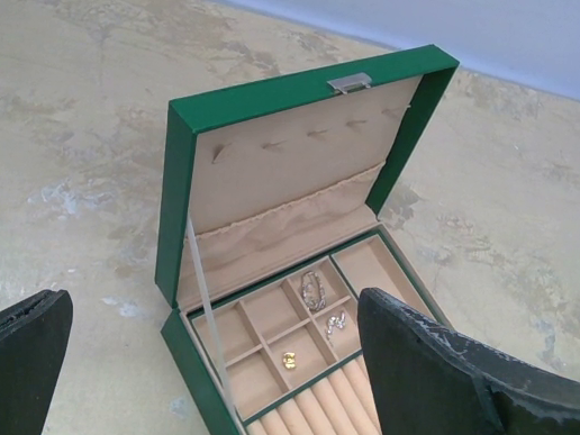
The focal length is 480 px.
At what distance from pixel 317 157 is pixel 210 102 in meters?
0.130

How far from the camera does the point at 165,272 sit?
0.348m

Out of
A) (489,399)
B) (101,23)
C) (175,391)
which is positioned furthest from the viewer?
(101,23)

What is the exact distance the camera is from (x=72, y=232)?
1.367 ft

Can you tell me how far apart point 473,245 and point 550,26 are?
40.7 centimetres

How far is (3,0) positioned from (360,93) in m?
0.438

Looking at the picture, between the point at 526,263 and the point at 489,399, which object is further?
the point at 526,263

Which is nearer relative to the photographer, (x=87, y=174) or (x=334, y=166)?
(x=334, y=166)

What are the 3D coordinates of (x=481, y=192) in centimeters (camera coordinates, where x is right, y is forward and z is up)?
(24.8, 66.0, 3.2)

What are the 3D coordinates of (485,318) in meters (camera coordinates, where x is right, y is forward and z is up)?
(0.213, 0.557, -0.112)

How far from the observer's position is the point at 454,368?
0.088 metres

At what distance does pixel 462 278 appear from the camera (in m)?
0.573

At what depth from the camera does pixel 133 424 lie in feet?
1.191

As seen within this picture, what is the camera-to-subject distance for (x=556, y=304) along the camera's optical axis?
2.008ft

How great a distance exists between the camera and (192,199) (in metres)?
0.310

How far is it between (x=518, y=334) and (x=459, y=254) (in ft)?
0.348

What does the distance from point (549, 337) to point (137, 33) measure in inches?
23.52

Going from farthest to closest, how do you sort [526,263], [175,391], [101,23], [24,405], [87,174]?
[526,263] → [101,23] → [87,174] → [175,391] → [24,405]

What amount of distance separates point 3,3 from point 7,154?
0.689 ft

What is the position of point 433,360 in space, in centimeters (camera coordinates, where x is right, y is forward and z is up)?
(2.7, 9.7, -2.8)

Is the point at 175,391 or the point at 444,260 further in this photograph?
the point at 444,260

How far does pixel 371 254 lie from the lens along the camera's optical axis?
1.585 ft

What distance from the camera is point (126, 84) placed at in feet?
1.712
